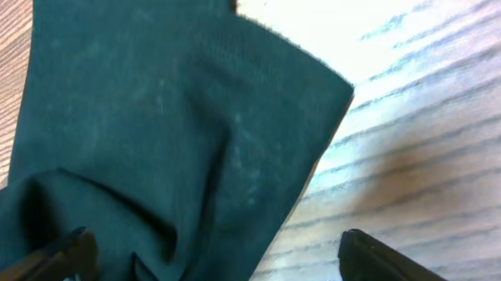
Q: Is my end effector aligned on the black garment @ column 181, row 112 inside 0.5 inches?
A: No.
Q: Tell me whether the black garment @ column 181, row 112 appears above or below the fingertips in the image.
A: Above.
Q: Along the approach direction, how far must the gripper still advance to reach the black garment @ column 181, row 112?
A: Roughly 7.7 centimetres.
